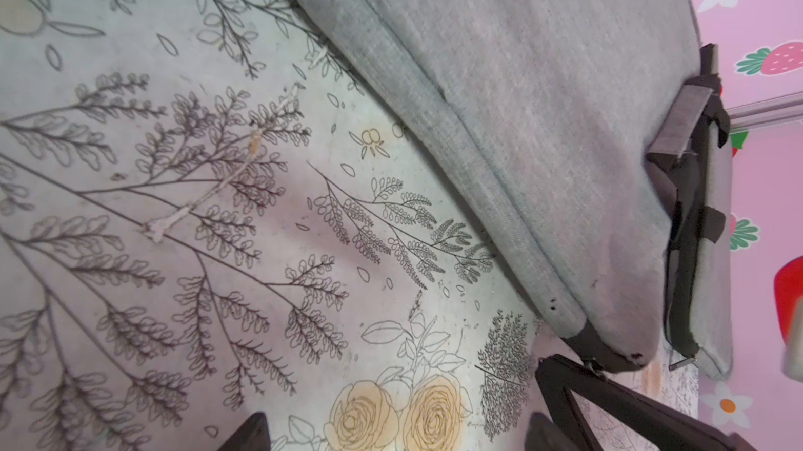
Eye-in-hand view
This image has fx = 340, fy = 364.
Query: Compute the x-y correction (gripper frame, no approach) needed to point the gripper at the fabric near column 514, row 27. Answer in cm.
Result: 4.7 cm right; 9.4 cm up
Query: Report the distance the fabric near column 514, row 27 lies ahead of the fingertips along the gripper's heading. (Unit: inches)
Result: 4.0 in
